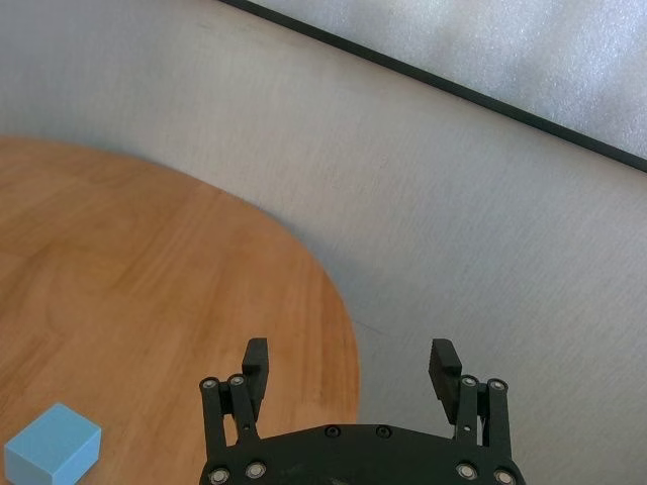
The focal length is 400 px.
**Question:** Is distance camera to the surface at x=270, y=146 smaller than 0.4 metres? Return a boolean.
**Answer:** False

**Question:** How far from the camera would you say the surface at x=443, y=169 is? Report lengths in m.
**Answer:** Looks like 0.503 metres.

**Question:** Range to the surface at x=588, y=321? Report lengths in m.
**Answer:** The surface at x=588, y=321 sits about 0.530 metres away.

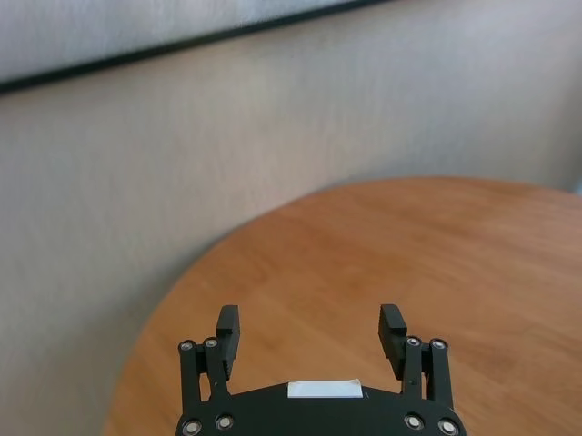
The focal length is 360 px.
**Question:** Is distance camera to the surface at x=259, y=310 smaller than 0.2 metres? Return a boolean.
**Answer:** False

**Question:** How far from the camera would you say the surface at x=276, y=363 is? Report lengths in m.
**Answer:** Looks like 0.322 metres.

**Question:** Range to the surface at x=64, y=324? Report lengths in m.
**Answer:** The surface at x=64, y=324 sits about 0.450 metres away.

